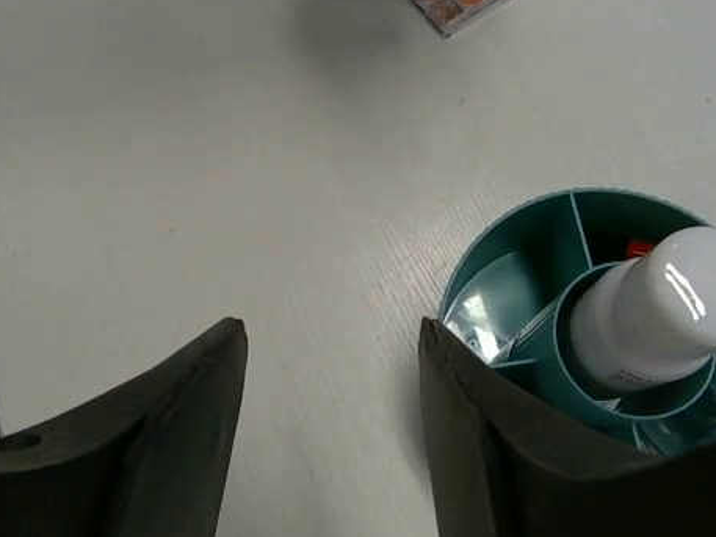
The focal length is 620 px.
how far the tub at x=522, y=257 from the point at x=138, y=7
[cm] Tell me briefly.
Close to 33 cm.
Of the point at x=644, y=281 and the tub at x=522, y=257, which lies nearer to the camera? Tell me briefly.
Going with the point at x=644, y=281.
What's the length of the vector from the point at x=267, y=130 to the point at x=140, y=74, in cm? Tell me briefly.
Close to 10 cm.
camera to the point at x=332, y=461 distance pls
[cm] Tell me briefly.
The depth is 34 cm.
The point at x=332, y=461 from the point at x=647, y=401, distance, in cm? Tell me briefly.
I'd say 17 cm.
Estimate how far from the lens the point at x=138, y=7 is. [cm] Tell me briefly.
Maybe 44 cm.
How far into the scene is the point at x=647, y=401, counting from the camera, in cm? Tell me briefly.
The camera is 24 cm from the point at x=647, y=401.
